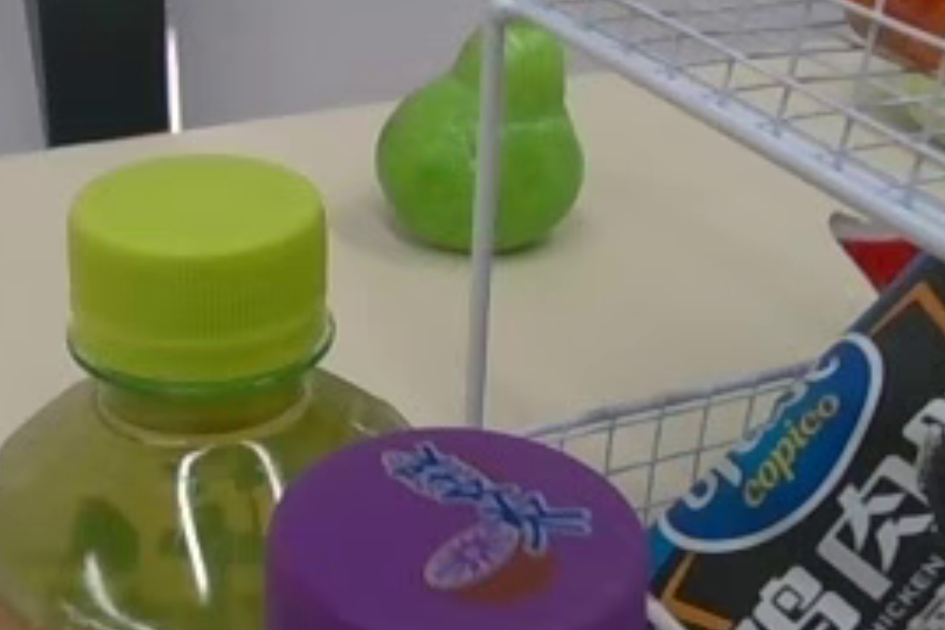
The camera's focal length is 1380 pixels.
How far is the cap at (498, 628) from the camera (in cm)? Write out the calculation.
Physical span ≈ 2.7 cm
Edges: (267, 628), (645, 628)
Span in the image = 645 − 267 = 378 px
Distance from the camera = focal length × physical span / span in the image = 1380 × 2.7 / 378 = 9.9 cm
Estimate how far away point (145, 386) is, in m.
0.160
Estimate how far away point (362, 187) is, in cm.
57.2
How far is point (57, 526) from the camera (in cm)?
16.5
